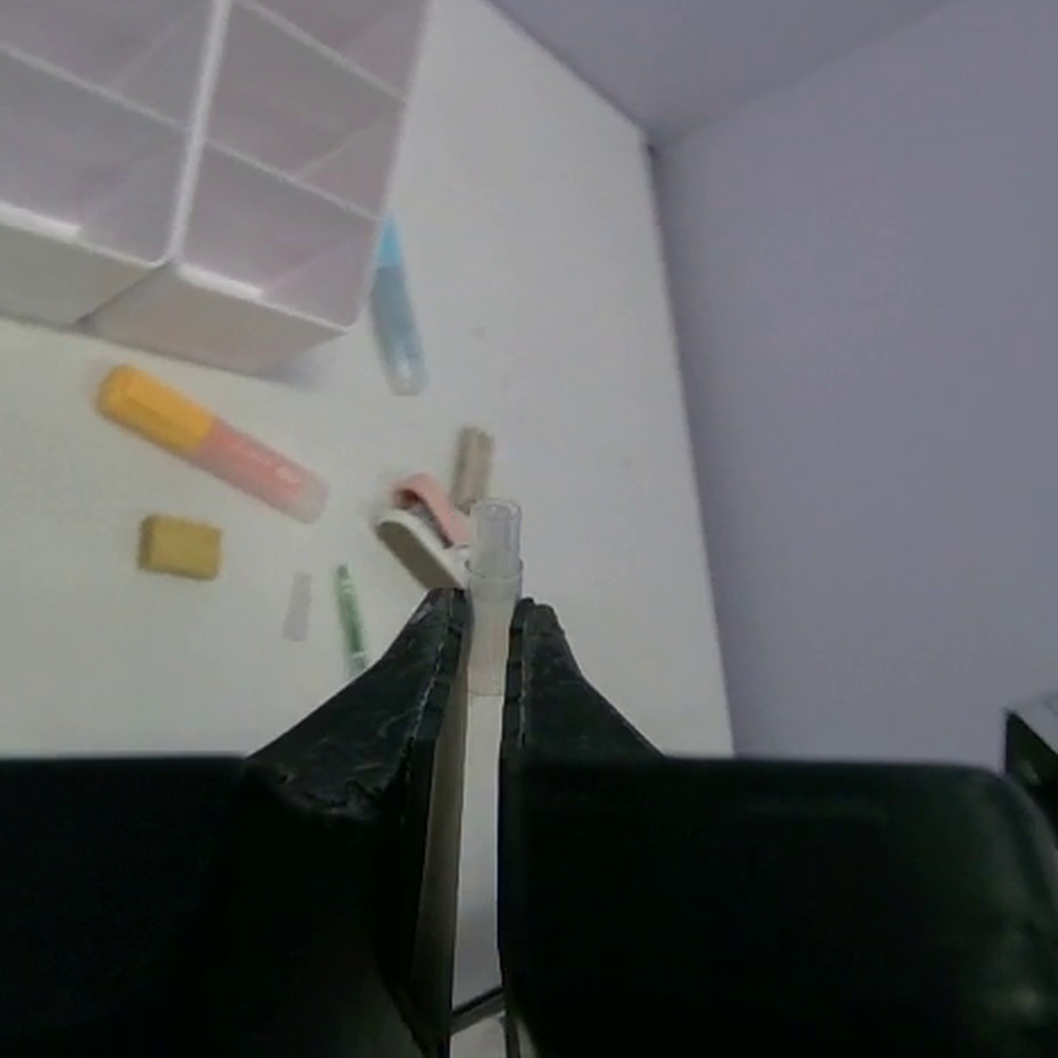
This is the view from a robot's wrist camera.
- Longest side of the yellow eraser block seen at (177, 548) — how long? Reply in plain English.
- Lengthwise, the yellow eraser block seen at (177, 548) comes in at around 3.5 centimeters.
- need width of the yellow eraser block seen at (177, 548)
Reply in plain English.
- To grasp the yellow eraser block seen at (177, 548), the gripper must open about 2.4 centimeters.
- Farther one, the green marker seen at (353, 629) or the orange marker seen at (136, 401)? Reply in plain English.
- Of the two, the green marker seen at (353, 629) and the orange marker seen at (136, 401), the farther is the green marker.
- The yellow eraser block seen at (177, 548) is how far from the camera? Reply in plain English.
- The yellow eraser block seen at (177, 548) has a depth from the camera of 38.3 centimeters.
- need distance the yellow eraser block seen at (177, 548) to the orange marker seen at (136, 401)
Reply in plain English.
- The yellow eraser block seen at (177, 548) and the orange marker seen at (136, 401) sit about 6.5 centimeters from each other.
